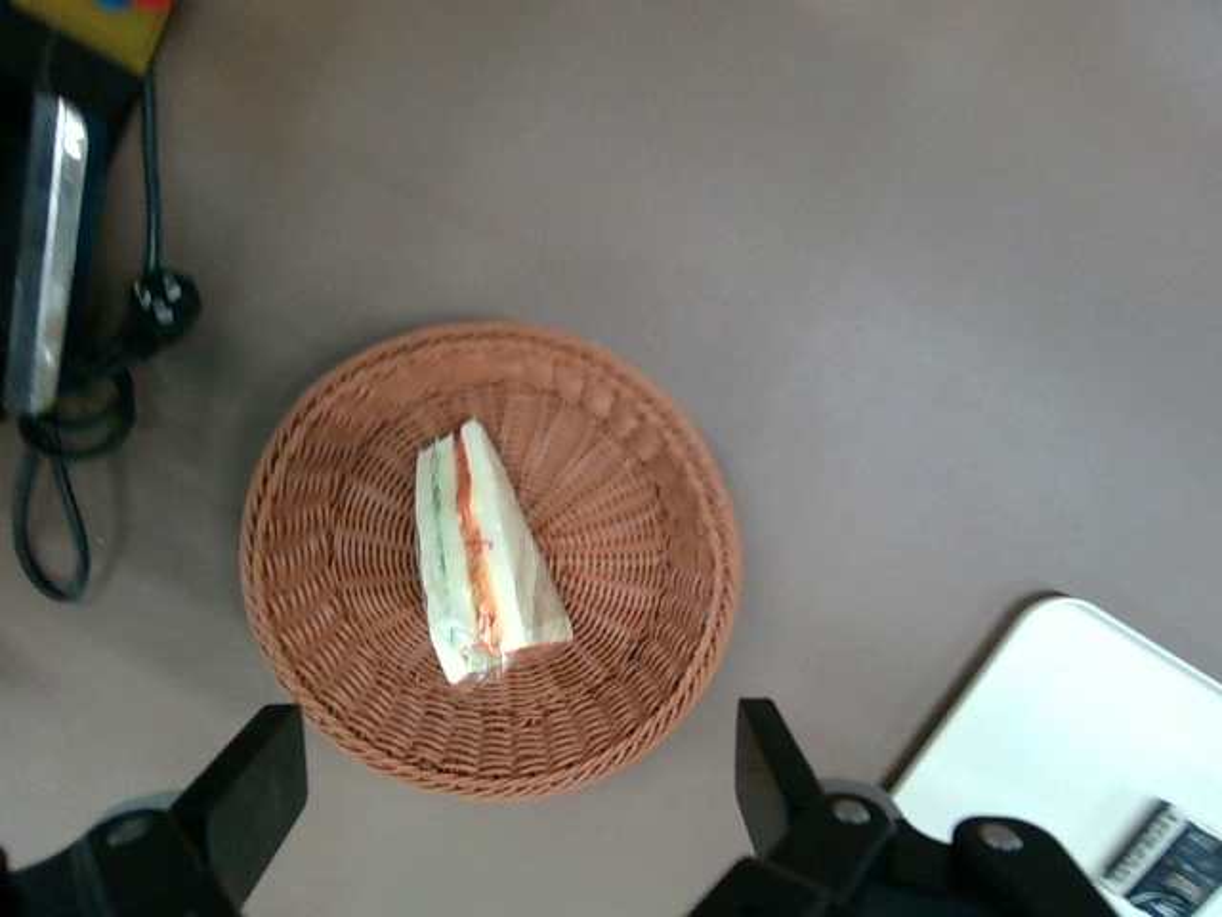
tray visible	yes
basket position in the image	column 344, row 631
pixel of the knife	not in frame
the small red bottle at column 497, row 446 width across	not in this picture
